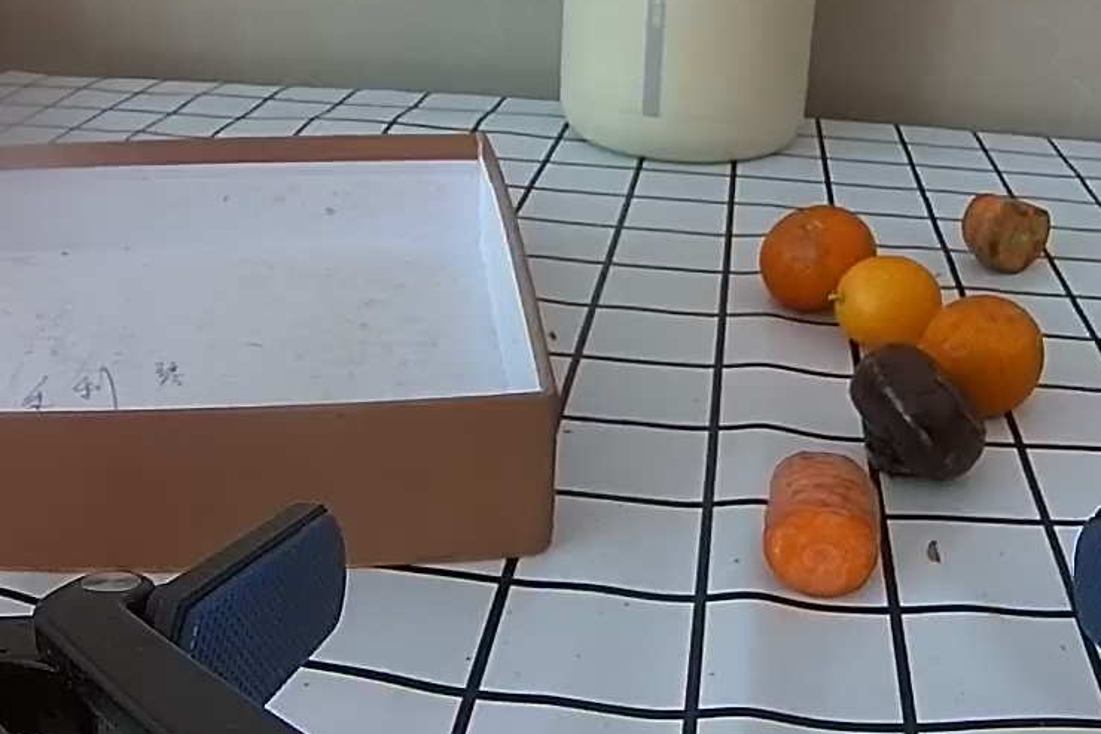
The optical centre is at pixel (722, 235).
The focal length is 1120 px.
Compute the position of the carrot stub relative to the camera in cm. Axis convention: x right, y down, z forward.
(2.5, 6.4, 25.5)
